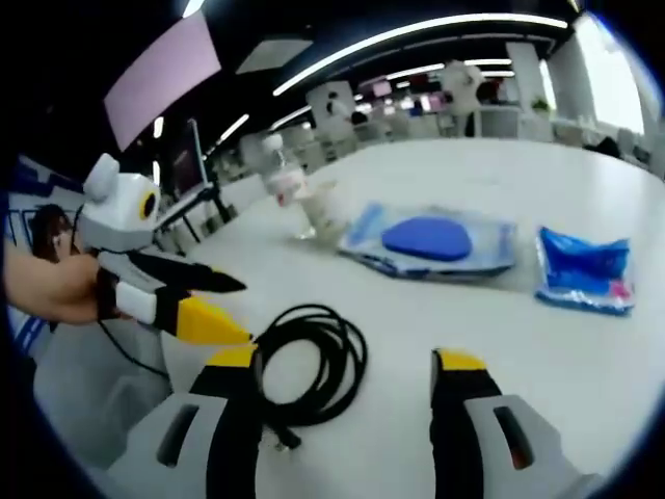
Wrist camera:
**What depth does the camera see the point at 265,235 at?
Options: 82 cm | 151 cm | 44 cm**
44 cm

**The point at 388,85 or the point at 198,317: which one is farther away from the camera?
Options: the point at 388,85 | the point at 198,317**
the point at 388,85

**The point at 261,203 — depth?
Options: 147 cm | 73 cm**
73 cm

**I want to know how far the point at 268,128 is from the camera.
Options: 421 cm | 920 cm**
421 cm

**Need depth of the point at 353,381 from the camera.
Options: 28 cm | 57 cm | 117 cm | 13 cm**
13 cm

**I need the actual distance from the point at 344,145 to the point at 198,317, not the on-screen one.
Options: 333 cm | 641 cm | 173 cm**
333 cm

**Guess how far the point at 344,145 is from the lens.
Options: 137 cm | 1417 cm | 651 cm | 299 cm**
299 cm

